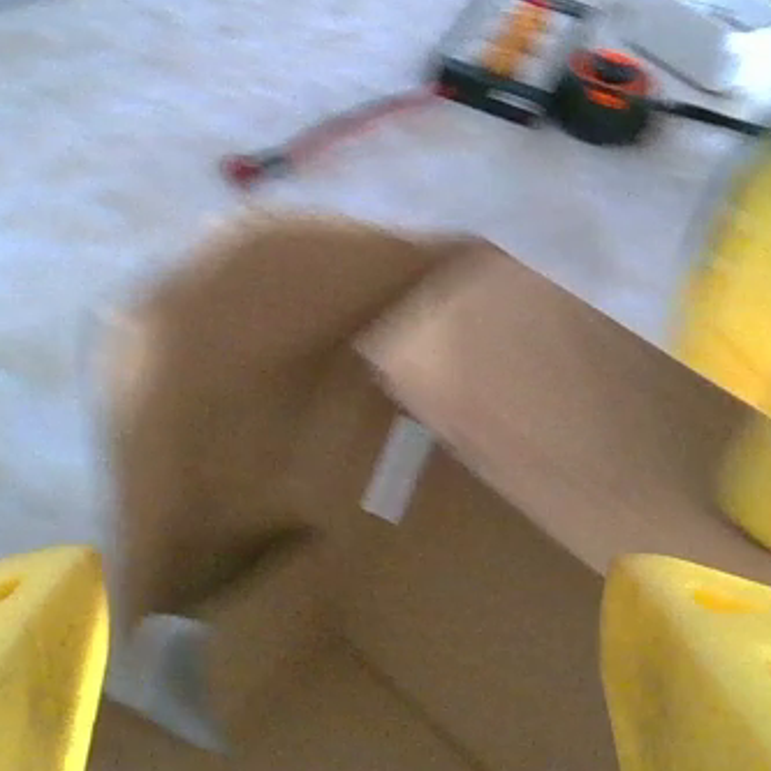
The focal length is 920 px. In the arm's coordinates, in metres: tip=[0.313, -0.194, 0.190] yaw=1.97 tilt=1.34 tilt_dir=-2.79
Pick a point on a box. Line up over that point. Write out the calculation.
Box: at (524, 466)
Where the gripper would land: below the image
Gap right in the image ≈ 0.038 m
Gap up in the image ≈ 0.050 m
Image right, in the arm's axes = (cos(yaw), sin(yaw)) = (cos(1.97), sin(1.97)) = (-0.389, 0.921)
Image up, in the arm's axes = (-sin(yaw), cos(yaw)) = (-0.921, -0.389)
Move = gap right · image right + gap up · image up = 0.038 · (-0.389, 0.921) + 0.050 · (-0.921, -0.389) = (-0.061, 0.016) m
Target = tip + move = (0.313, -0.194) + (-0.061, 0.016) = (0.252, -0.178) m
Distance to move = √((-0.061)² + 0.016²) = 0.063 m
Lined up before moving (within 0.02 m)? 0.063 ≥ 0.02, so no
